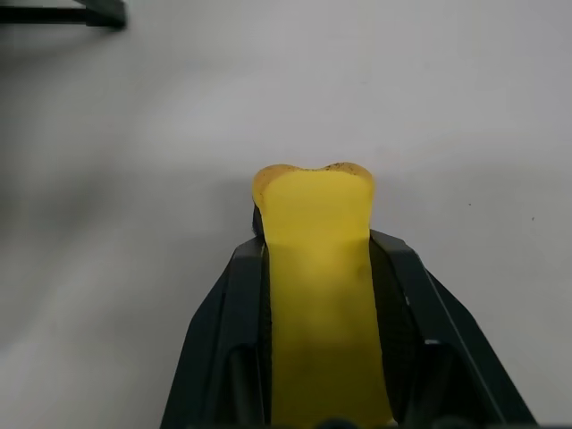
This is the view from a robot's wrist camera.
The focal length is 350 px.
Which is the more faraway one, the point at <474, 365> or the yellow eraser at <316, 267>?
the yellow eraser at <316, 267>
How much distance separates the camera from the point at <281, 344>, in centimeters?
8 cm
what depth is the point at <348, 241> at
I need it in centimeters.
9 cm
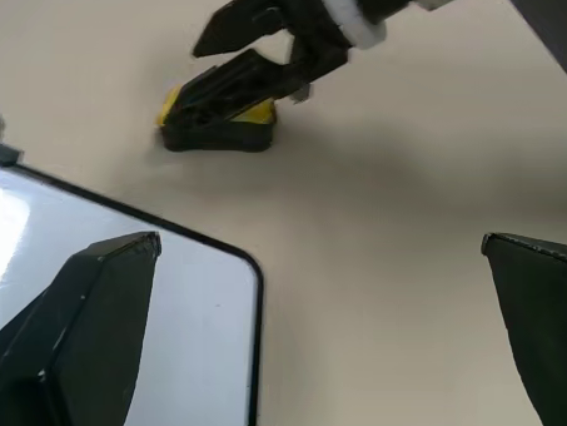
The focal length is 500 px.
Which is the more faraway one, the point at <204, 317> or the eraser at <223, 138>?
the eraser at <223, 138>
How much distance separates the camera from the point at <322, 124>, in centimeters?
30 cm
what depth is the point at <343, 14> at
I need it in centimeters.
21 cm
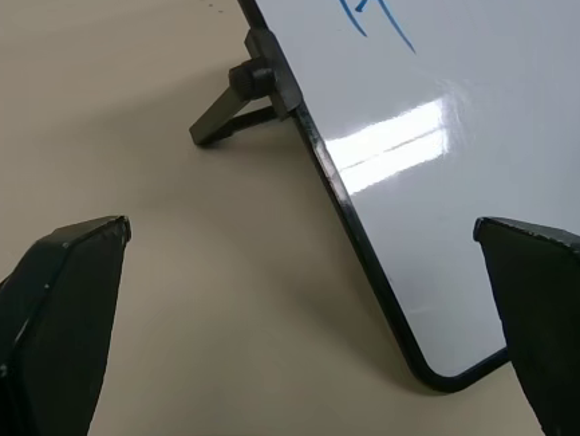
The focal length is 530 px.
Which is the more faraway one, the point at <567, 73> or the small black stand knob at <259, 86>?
the point at <567, 73>
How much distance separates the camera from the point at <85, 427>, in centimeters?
8 cm
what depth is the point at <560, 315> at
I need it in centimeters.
8 cm
